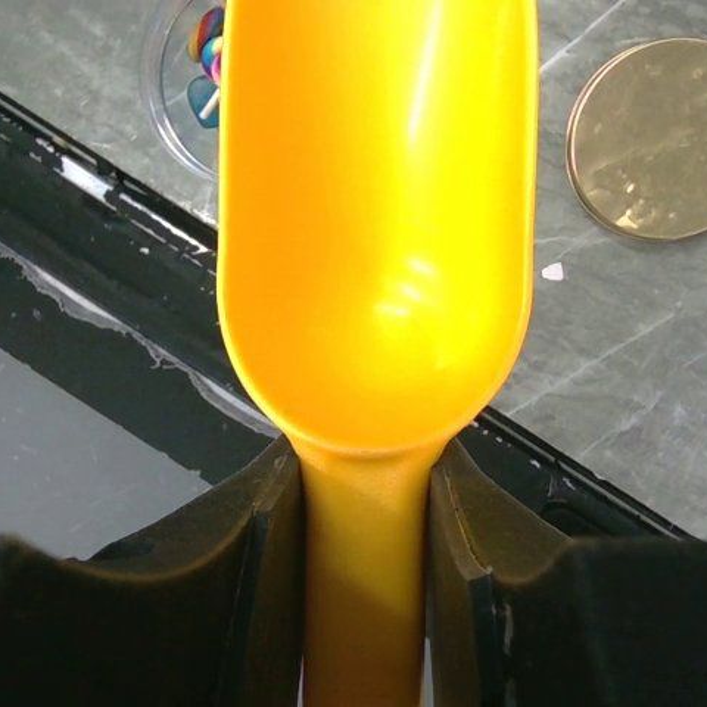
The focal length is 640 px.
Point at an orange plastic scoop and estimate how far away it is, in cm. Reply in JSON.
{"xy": [377, 109], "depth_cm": 12.5}
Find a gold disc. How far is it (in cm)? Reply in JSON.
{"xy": [672, 117], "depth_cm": 26.8}
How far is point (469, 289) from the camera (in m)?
0.122
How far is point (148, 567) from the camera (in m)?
0.064
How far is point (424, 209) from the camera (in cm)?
12.6
